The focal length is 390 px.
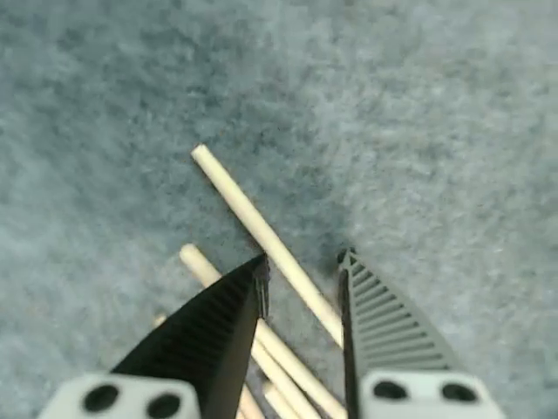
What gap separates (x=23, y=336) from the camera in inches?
5.08

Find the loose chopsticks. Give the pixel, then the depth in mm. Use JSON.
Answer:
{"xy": [262, 230], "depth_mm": 115}

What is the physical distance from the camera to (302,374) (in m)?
0.130

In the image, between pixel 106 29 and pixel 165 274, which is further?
pixel 165 274

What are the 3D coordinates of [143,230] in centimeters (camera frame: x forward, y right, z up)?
(11.7, -4.0, -0.6)

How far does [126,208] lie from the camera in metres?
0.114

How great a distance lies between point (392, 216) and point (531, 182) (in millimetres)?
40

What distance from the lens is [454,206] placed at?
0.376 ft

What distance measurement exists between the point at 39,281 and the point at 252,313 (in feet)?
0.220

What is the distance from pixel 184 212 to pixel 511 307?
0.106 meters

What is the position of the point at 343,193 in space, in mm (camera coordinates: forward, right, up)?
(113, 19, 5)

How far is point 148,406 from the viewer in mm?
72

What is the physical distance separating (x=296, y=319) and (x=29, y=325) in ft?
0.284

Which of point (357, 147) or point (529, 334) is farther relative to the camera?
point (529, 334)

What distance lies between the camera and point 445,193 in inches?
4.46

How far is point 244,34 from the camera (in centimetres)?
9.9

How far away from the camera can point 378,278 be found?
10.7 centimetres
